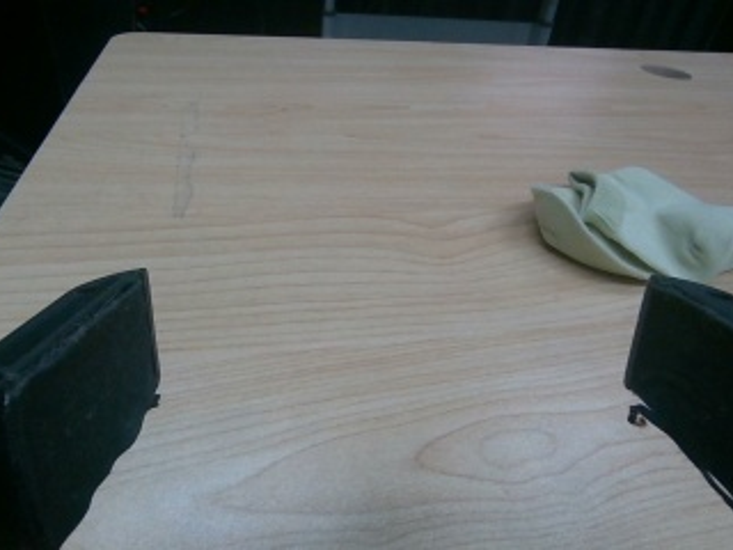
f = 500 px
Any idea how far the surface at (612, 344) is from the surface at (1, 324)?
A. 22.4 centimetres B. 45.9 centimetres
A

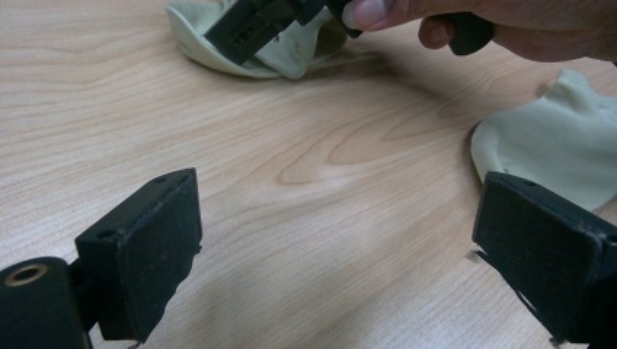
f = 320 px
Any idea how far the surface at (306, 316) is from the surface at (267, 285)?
1.8 centimetres

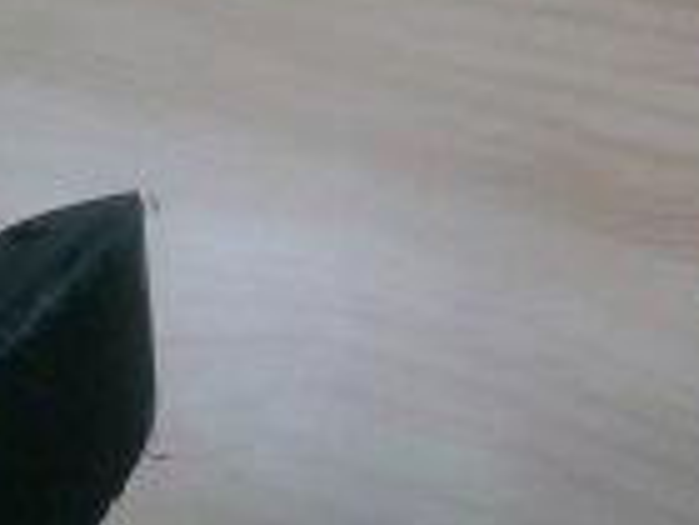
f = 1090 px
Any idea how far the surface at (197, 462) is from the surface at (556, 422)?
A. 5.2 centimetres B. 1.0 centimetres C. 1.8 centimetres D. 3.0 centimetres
A

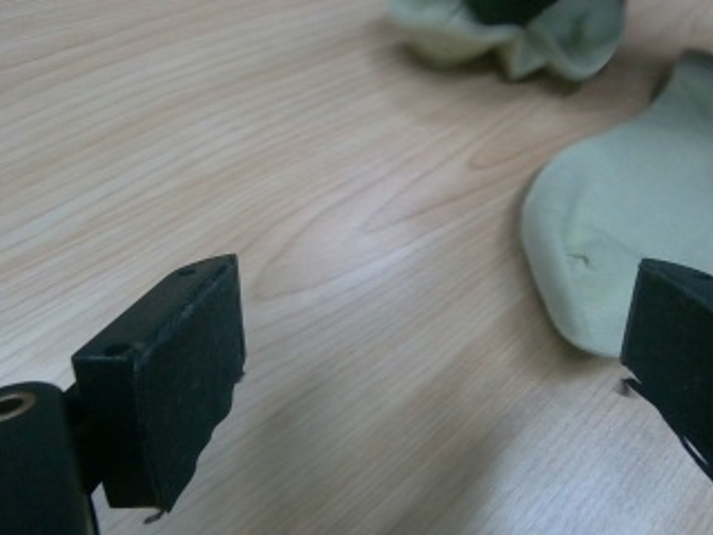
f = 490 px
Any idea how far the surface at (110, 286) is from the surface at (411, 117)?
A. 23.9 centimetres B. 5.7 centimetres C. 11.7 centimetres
C

